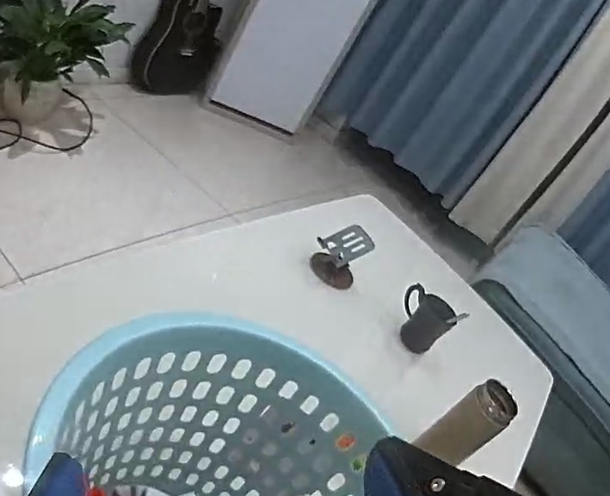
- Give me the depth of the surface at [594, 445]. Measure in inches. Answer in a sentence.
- Along the camera's viewing axis, the surface at [594, 445] is 50.9 inches out.
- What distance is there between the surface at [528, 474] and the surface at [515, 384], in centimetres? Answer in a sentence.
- From the surface at [528, 474] to the surface at [515, 384] it is 59.7 centimetres.
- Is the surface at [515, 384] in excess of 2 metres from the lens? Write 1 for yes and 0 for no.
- 0
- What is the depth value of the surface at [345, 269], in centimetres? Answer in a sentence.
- Seen from the camera, the surface at [345, 269] lies at a depth of 104.4 centimetres.
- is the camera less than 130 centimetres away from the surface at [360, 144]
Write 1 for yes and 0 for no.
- 0
